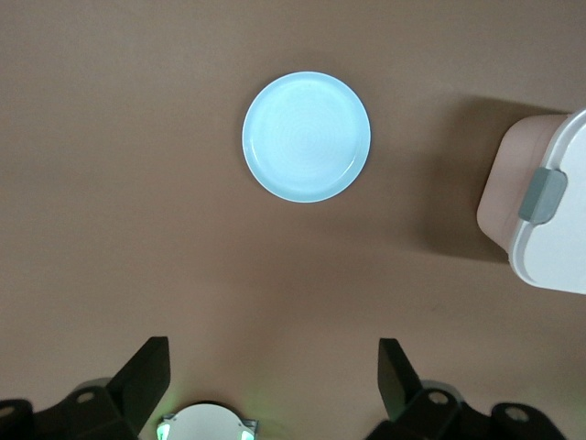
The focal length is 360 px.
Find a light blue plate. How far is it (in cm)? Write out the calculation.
Position in the image: (306, 132)
Endpoints: (306, 71), (306, 202)
Apparent size = 202 - 71 = 131 px
Actual size: about 18.6 cm
Distance from the camera = focal length * actual size / apparent size = 360 * 18.6 / 131 = 51.1 cm
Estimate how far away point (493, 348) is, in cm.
68.7
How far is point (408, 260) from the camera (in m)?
0.61
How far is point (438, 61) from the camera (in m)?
0.51
